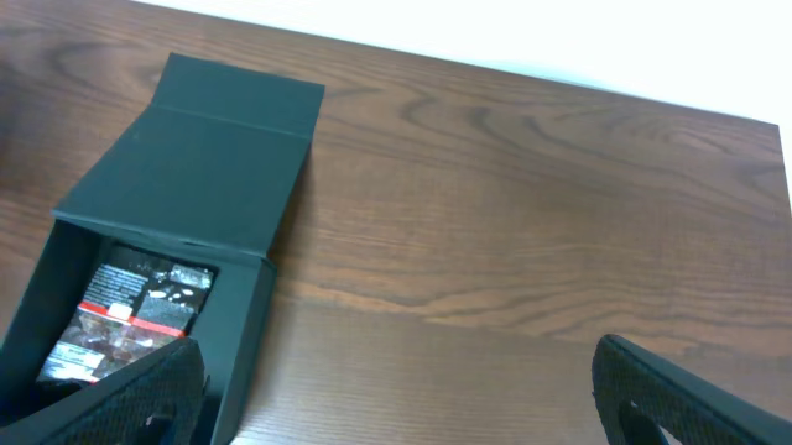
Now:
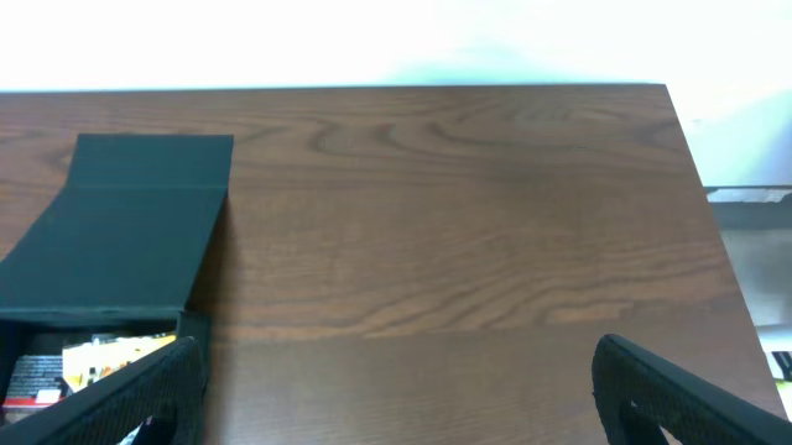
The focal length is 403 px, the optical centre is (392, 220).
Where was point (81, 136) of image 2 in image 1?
[172, 55]
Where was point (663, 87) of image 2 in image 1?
[776, 128]
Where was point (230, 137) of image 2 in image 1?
[322, 88]
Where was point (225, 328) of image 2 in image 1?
[291, 282]
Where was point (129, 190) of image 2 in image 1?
[215, 122]
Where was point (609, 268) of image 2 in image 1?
[681, 304]
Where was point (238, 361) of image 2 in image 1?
[298, 317]
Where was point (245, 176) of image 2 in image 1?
[332, 131]
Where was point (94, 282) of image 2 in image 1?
[178, 210]
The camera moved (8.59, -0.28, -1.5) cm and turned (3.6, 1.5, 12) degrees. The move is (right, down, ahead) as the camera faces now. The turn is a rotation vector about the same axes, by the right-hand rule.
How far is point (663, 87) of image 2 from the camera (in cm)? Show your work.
Match in image 1: (776, 128)
Lens distortion: small
Without the rotation = (776, 128) rotated by (-3.6, -1.5, -12) degrees = (726, 83)
Parallax in x = 726 - 663 = 63 px
Pixels from centre = 726 - 392 = 334 px
Depth = (focal length · move right - pixels from centre · move ahead) / parallax = (403 · 8.59 - 334 · (-1.5)) / 63 = (3461.77 - (-501)) / 63 = 3962.77 / 63 = 62.9 cm
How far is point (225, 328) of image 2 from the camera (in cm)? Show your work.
Match in image 1: (291, 282)
Lens distortion: small
Without the rotation = (291, 282) rotated by (-3.6, -1.5, -12) degrees = (296, 330)
Parallax in x = 296 - 225 = 71 px
Pixels from centre = 296 - 392 = -96 px
Depth = (focal length · move right - pixels from centre · move ahead) / parallax = (403 · 8.59 - (-96) · (-1.5)) / 71 = (3461.77 - 144) / 71 = 3317.77 / 71 = 46.7 cm
